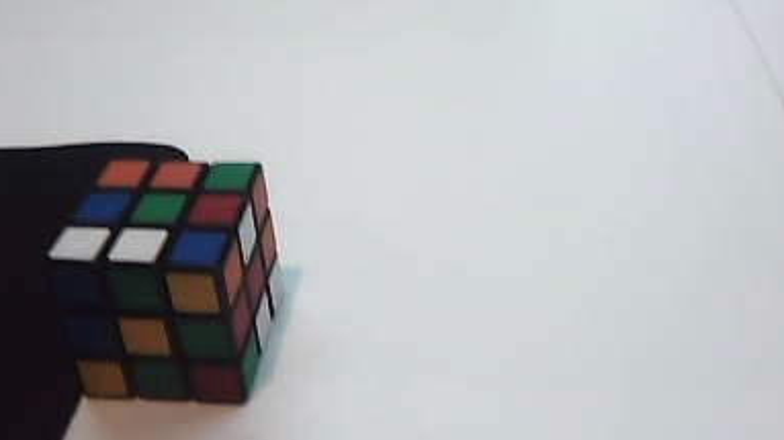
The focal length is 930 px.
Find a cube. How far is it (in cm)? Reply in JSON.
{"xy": [162, 260], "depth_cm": 28.1}
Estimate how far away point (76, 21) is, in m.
0.58
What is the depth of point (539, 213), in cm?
38.0
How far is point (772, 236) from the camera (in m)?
0.36
